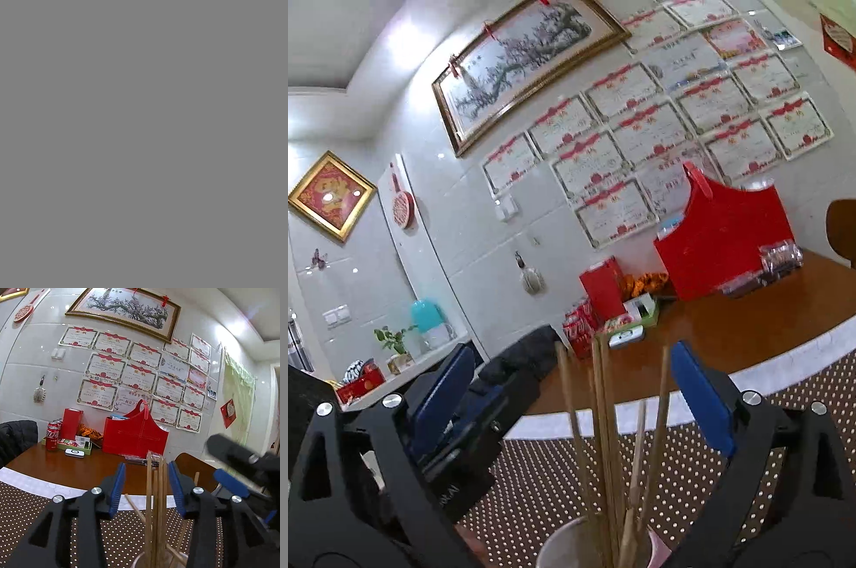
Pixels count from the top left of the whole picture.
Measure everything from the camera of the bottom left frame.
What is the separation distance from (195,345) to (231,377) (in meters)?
0.649

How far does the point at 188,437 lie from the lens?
1194 mm

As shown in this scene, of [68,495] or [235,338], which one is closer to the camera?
[68,495]

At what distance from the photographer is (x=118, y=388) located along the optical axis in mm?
940

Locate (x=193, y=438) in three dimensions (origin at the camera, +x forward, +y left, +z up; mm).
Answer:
(1218, -523, -96)

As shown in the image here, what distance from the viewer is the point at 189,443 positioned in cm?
121.1

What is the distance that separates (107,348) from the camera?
0.860 metres

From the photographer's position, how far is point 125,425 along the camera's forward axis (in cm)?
78.6

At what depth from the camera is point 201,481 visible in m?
0.716

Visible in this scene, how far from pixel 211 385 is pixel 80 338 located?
4.268ft

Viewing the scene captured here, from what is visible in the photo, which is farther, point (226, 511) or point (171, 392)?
point (171, 392)

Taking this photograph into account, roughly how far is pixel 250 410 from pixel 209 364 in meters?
1.135

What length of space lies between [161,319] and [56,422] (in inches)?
47.96

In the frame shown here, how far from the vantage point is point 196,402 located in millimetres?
1168

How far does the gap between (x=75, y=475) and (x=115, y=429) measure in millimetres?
400

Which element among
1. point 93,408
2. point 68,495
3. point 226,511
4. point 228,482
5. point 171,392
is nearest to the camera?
point 226,511

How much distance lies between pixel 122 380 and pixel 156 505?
36.48 inches

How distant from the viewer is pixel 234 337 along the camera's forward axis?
1.259 m

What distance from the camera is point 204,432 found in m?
1.258

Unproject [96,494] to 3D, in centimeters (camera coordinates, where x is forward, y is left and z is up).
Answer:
(8.1, 3.1, -4.6)

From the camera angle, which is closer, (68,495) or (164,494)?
(164,494)

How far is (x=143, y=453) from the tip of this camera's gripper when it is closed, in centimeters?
73.0

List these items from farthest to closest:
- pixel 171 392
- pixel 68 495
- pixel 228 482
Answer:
pixel 171 392 > pixel 68 495 > pixel 228 482

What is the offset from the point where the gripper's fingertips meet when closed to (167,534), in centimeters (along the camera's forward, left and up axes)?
(11.7, -6.0, -22.7)

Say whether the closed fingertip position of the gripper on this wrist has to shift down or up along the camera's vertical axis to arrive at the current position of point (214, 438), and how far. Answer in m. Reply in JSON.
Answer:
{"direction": "up", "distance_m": 0.032}

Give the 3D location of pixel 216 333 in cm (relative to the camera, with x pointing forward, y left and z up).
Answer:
(114.4, -93.0, 119.9)

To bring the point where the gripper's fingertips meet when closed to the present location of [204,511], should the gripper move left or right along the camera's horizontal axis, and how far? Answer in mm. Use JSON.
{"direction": "right", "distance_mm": 33}
